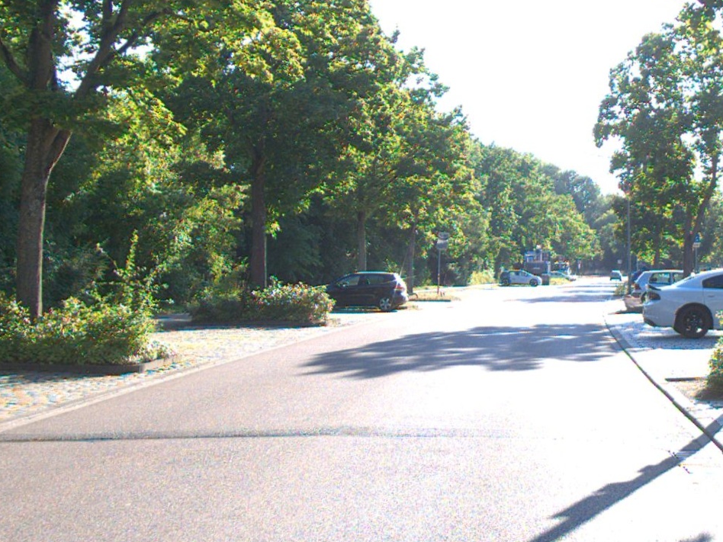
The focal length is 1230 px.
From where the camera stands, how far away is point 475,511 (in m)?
8.13

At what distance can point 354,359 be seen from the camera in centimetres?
2249

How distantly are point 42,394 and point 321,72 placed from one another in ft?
67.1

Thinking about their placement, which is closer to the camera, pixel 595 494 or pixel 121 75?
pixel 595 494

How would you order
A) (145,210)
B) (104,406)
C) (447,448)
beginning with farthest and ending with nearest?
(145,210), (104,406), (447,448)

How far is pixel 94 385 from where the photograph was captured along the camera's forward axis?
18.3 metres

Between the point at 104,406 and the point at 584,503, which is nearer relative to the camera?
the point at 584,503

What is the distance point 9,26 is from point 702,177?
27180 millimetres

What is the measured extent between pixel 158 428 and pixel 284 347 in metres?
13.6

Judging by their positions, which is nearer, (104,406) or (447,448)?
(447,448)

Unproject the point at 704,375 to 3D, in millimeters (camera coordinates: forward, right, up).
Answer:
(17688, 5030, -1469)

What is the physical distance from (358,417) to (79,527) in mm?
5815

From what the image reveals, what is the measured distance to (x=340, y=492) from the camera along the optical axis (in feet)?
29.3

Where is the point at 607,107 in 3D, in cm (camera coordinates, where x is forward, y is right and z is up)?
(4373, 883, 562)

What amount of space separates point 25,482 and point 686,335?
67.3ft

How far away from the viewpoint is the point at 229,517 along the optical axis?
7.98m

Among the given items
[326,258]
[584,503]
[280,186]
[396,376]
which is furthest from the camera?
[326,258]

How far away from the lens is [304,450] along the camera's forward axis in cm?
1114

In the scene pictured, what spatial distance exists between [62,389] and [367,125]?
1851 cm

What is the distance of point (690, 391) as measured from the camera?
1585 cm

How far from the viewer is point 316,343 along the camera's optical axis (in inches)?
1105

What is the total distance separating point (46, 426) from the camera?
13.8 metres

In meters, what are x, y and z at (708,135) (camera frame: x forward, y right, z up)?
(40.59, 11.70, 4.38)
